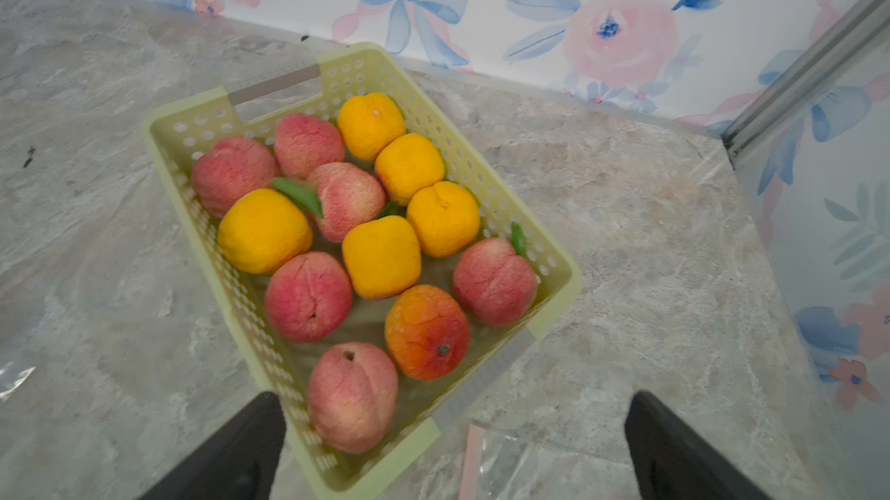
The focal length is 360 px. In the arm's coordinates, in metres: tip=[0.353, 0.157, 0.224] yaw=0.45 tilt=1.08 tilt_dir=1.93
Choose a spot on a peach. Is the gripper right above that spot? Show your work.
Peach: at (352, 404)
Going straight down, the gripper lands at: (419, 447)
Offset right in the image ≈ -0.041 m
Offset up in the image ≈ 0.022 m
Image right, in the arm's axes = (cos(yaw), sin(yaw)) = (cos(0.45), sin(0.45)) = (0.900, 0.435)
Image up, in the arm's axes = (-sin(yaw), cos(yaw)) = (-0.435, 0.900)
Move = offset right × image right + offset up × image up = -0.041 × (0.900, 0.435) + 0.022 × (-0.435, 0.900) = (-0.046, 0.002) m
New position = tip + move = (0.353, 0.157) + (-0.046, 0.002) = (0.307, 0.159) m
Length of the move = √((-0.046)² + 0.002²) = 0.046 m
Lined up (within 0.02 m)? 0.046 ≥ 0.02, so no
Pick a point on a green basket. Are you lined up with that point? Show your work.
Green basket: at (186, 128)
Going straight down, the gripper lands at: (419, 447)
Offset right in the image ≈ -0.201 m
Offset up in the image ≈ 0.202 m
Image right, in the arm's axes = (cos(yaw), sin(yaw)) = (cos(0.45), sin(0.45)) = (0.900, 0.435)
Image up, in the arm's axes = (-sin(yaw), cos(yaw)) = (-0.435, 0.900)
Move = offset right × image right + offset up × image up = -0.201 × (0.900, 0.435) + 0.202 × (-0.435, 0.900) = (-0.269, 0.094) m
New position = tip + move = (0.353, 0.157) + (-0.269, 0.094) = (0.084, 0.251) m
Length of the move = √((-0.269)² + 0.094²) = 0.285 m
Lined up (within 0.02 m)? 0.285 ≥ 0.02, so no
